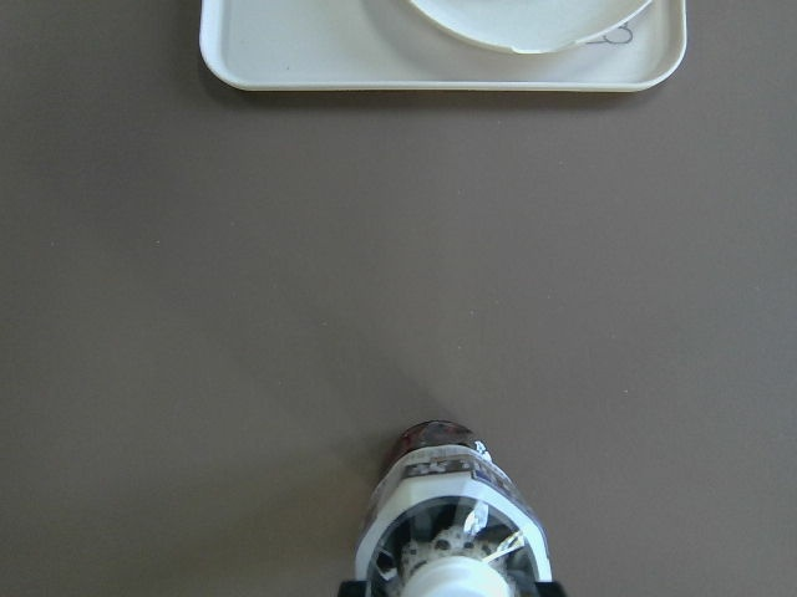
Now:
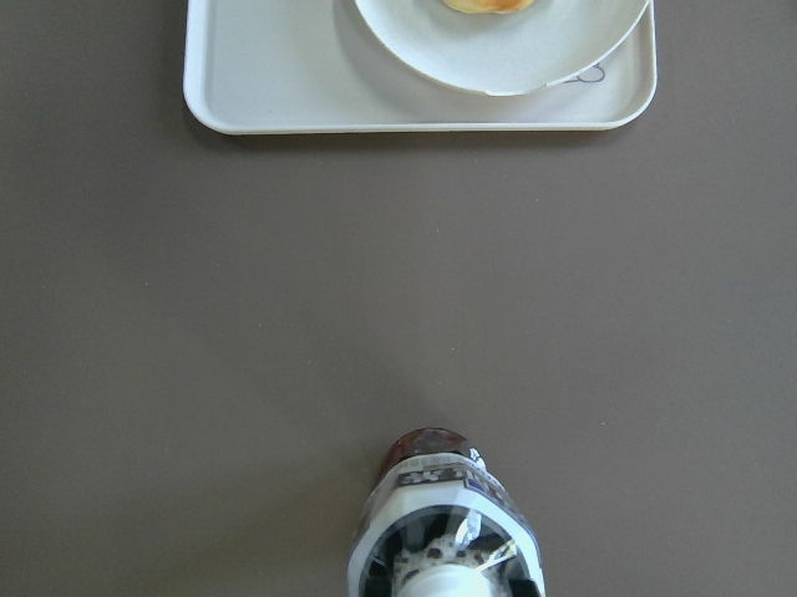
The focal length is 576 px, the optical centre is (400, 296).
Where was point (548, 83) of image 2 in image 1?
[577, 41]
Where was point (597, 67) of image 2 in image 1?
[624, 28]
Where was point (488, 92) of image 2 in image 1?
[515, 49]
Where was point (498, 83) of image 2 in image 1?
[524, 41]
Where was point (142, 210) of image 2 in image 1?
[155, 166]
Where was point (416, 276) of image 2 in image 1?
[436, 238]
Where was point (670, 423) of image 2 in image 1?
[695, 392]
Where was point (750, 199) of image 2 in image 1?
[780, 165]
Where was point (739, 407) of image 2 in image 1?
[765, 377]
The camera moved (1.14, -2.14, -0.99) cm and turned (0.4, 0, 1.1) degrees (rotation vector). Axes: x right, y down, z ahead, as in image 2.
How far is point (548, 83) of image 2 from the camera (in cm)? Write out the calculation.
Match in image 1: (577, 41)
Lens distortion: small
Without the rotation = (577, 41) rotated by (-0.4, 0, -1.1) degrees = (572, 42)
Shift in y = 42 − 83 = -41 px
Pixels from centre = 42 − 296 = -254 px
Depth = (focal length × move down − pixels from centre × move ahead) ÷ shift = (576 × (-2.14) − (-254) × (-0.99)) ÷ (-41) = (-1232.64 − 251.46) ÷ (-41) = -1484.1 ÷ (-41) = 36.2 cm
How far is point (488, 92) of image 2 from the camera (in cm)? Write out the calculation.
Match in image 1: (515, 49)
Lens distortion: small
Without the rotation = (515, 49) rotated by (-0.4, 0, -1.1) degrees = (510, 52)
Shift in y = 52 − 92 = -40 px
Pixels from centre = 52 − 296 = -244 px
Depth = (focal length × move down − pixels from centre × move ahead) ÷ shift = (576 × (-2.14) − (-244) × (-0.99)) ÷ (-40) = (-1232.64 − 241.56) ÷ (-40) = -1474.2 ÷ (-40) = 36.9 cm
